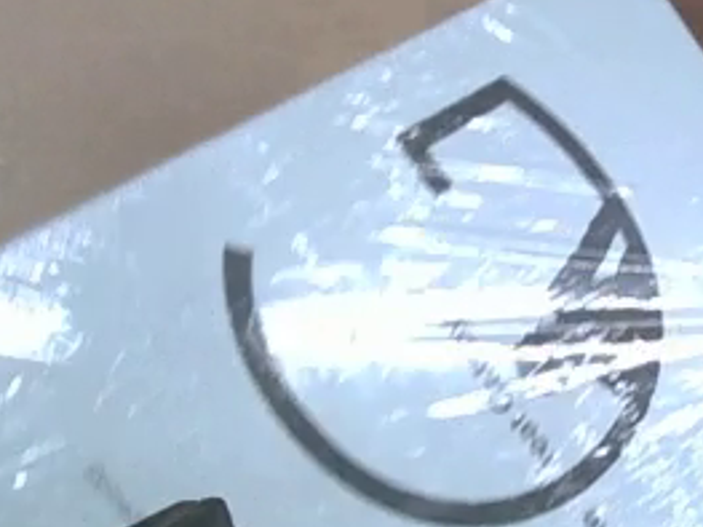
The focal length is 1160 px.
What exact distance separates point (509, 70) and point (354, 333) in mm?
80

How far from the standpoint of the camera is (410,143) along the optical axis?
0.26 meters

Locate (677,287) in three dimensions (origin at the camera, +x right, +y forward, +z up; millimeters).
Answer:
(82, 281, -6)

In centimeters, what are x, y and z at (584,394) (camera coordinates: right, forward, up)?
(5.4, 26.1, -3.0)

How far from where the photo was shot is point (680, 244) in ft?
0.94

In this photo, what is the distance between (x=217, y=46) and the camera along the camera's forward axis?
430 millimetres

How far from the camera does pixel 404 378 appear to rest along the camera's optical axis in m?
0.25

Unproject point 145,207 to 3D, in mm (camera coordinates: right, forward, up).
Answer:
(-37, 236, 10)

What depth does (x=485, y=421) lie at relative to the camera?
0.25m

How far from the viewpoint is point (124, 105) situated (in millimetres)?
409

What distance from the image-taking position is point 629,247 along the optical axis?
10.96 inches

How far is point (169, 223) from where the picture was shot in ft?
0.78

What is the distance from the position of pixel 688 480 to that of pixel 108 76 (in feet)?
0.79

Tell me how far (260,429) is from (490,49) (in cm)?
10.9

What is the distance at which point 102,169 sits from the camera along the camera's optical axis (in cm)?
40.1
